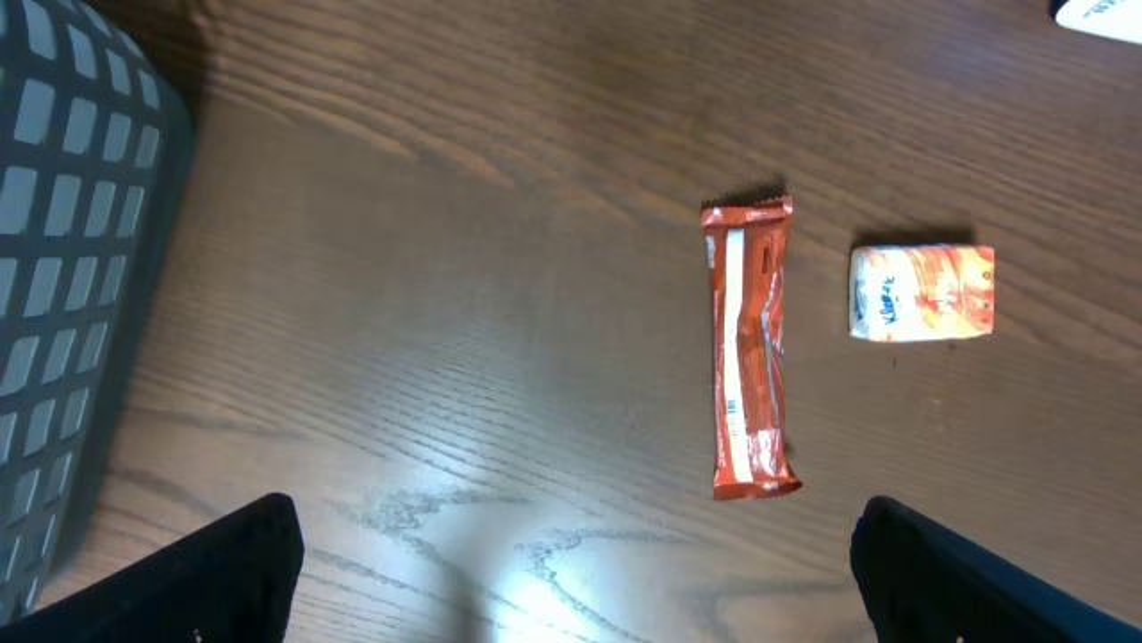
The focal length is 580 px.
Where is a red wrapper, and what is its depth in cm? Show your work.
Position in the image: (746, 231)
Endpoints: (746, 207), (755, 496)
Apparent size = √((755 - 746)² + (496 - 207)²) = 289 px
Real size ≈ 17.8 cm
Distance = focal length × real size / apparent size = 580 × 17.8 / 289 = 35.7 cm
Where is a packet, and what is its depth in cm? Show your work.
Position in the image: (921, 286)
Endpoints: (852, 293), (993, 293)
Apparent size = 993 - 852 = 141 px
Real size ≈ 7.7 cm
Distance = focal length × real size / apparent size = 580 × 7.7 / 141 = 31.7 cm
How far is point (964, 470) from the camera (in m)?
0.37
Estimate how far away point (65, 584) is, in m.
0.36
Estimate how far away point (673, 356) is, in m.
0.36
